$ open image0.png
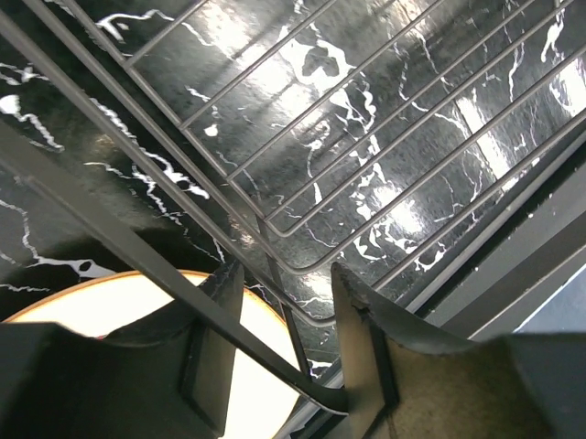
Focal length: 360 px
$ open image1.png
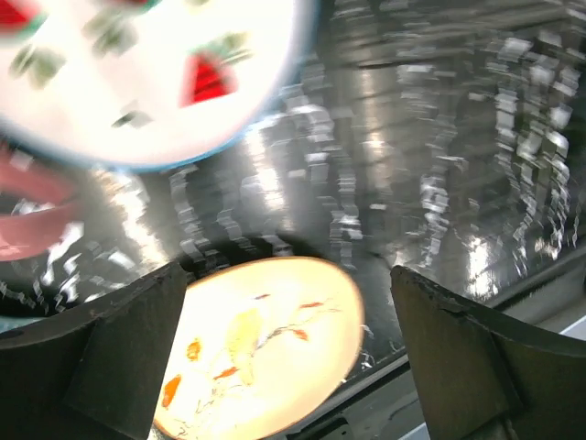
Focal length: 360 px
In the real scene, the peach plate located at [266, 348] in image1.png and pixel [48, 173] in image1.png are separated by 22.3cm, point to point.
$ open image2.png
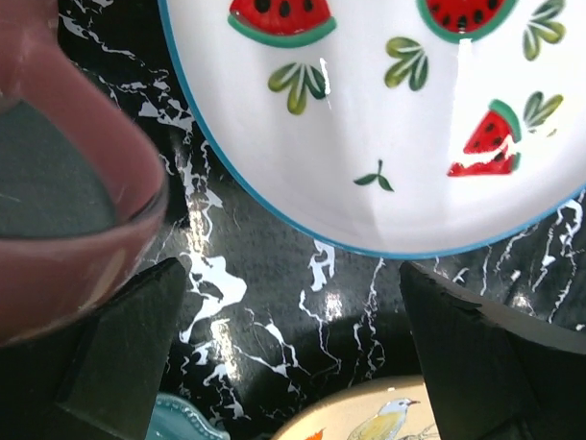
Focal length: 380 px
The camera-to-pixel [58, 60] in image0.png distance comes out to 14.4cm.
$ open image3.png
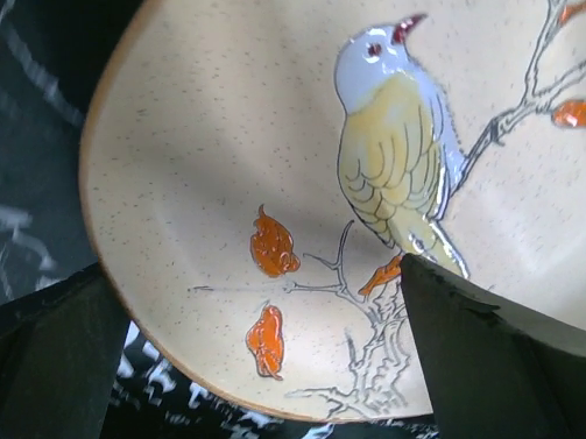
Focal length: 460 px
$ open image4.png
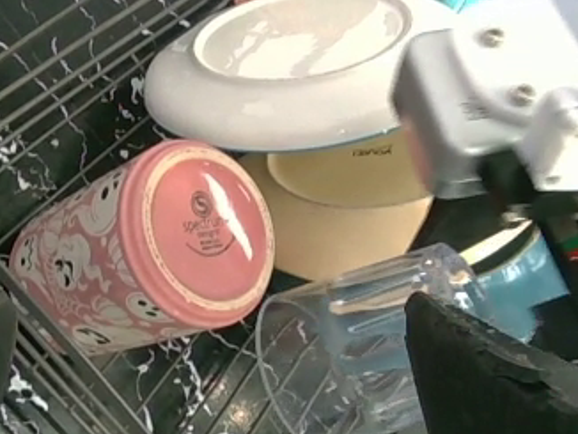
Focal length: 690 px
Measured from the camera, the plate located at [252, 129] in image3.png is 10.9cm away.
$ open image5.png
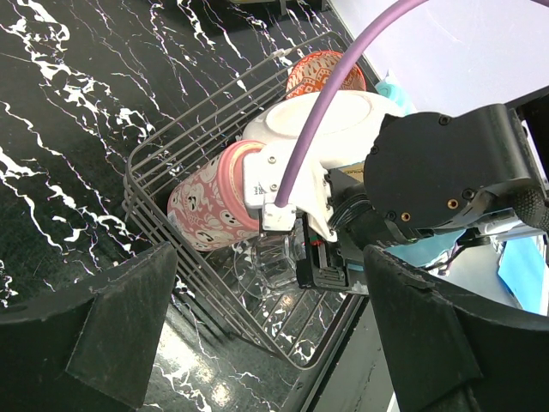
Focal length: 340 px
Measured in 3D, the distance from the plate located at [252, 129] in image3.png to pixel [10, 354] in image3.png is 6.8cm.
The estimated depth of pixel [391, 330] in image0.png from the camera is 7.6cm.
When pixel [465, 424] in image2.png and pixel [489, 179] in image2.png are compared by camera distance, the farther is pixel [489, 179] in image2.png.
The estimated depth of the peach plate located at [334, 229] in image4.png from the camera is 38.6cm.
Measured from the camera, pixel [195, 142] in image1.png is 23.0cm away.
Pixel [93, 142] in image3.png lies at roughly 9.8cm from the camera.
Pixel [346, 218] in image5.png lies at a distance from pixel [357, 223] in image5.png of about 0.9cm.
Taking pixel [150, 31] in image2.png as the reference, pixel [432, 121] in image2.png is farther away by 2.6cm.
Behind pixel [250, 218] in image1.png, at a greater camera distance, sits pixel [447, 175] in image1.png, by 6.2cm.
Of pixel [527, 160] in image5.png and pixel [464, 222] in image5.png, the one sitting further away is pixel [464, 222] in image5.png.
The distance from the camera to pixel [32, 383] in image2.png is 6.4cm.
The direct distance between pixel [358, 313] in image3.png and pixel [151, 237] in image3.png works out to 7.3cm.
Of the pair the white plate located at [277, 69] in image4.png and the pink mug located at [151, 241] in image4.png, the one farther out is the white plate.
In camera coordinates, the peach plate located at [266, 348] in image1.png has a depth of 32.9cm.
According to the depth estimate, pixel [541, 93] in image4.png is 17.3cm from the camera.
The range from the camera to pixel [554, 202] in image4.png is 17.9cm.
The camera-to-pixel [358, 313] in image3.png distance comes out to 15.2cm.
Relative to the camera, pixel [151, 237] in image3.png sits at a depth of 11.5cm.
